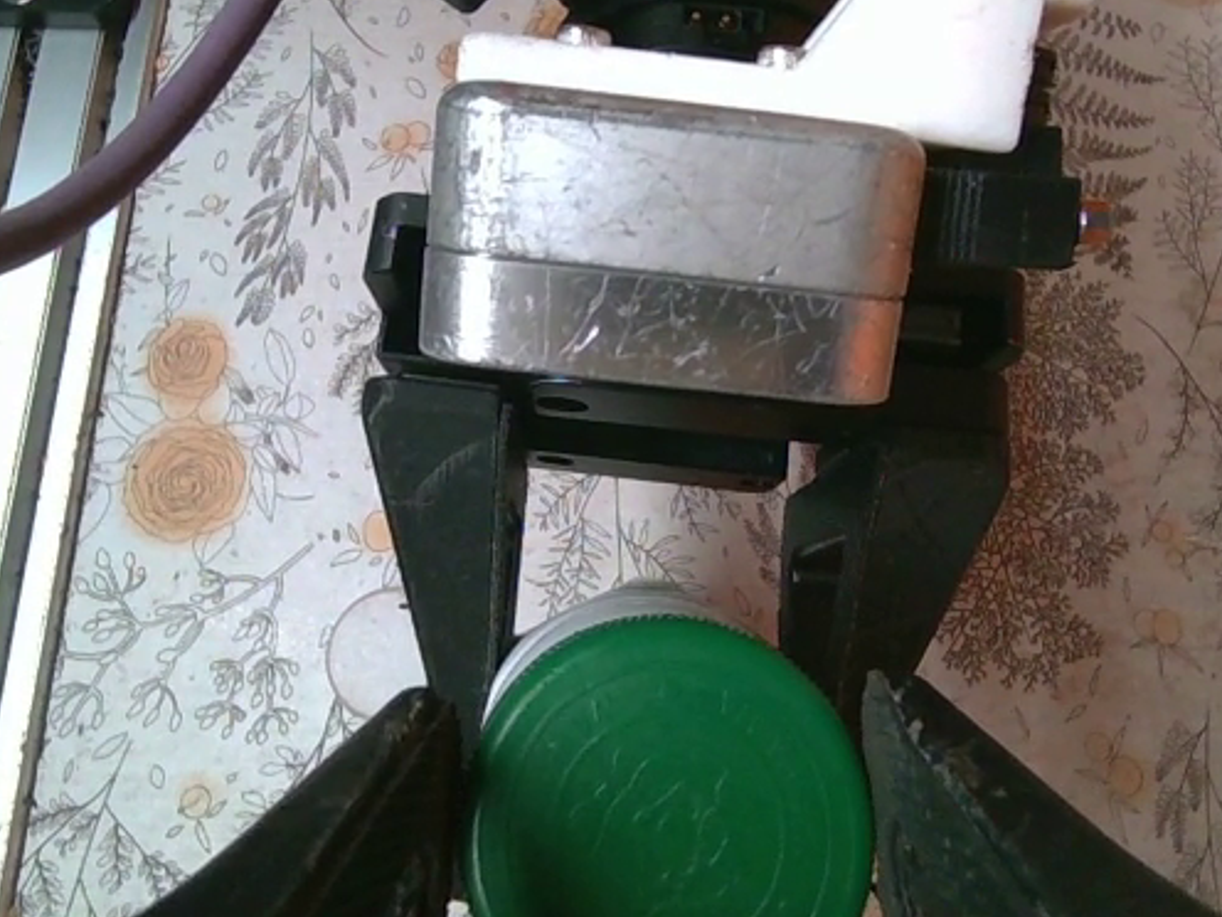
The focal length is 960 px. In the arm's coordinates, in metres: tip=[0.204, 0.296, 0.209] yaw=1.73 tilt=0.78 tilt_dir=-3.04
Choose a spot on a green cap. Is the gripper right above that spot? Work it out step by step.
Green cap: pixel (671, 809)
Where the gripper would land: (661, 724)
Offset right in the picture ≈ 0.000 m
Offset up in the picture ≈ -0.007 m
Picture right, in the arm's axes = (cos(yaw), sin(yaw)) = (cos(1.73), sin(1.73)) = (-0.159, 0.987)
Picture up, in the arm's axes = (-sin(yaw), cos(yaw)) = (-0.987, -0.159)
Move = offset right * picture right + offset up * picture up = 0.000 * (-0.159, 0.987) + (-0.007) * (-0.987, -0.159) = (0.007, 0.001) m
New position = tip + move = (0.204, 0.296) + (0.007, 0.001) = (0.211, 0.297) m
Distance to move = sqrt(0.007^2 + 0.001^2) = 0.007 m
Lined up (within 0.02 m)? 0.007 < 0.02, so yes
